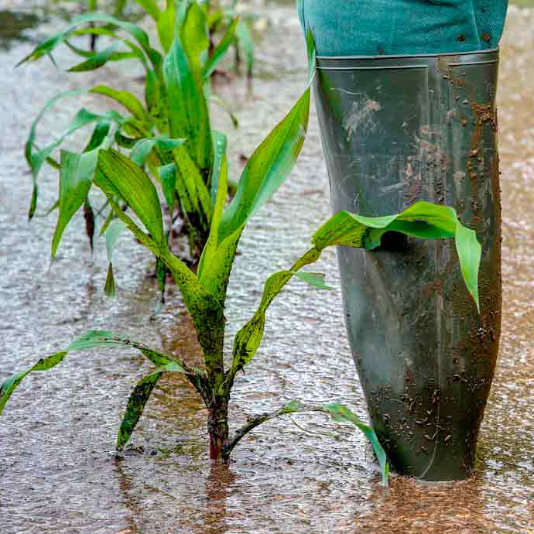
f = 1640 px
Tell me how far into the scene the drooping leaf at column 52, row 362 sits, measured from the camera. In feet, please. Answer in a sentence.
I'd say 4.2 ft.

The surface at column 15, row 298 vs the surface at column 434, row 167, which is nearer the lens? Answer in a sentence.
The nearer one is the surface at column 434, row 167.

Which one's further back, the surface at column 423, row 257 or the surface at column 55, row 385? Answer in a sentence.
It would be the surface at column 55, row 385.

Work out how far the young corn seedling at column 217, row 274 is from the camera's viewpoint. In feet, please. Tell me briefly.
4.3 ft from the camera.

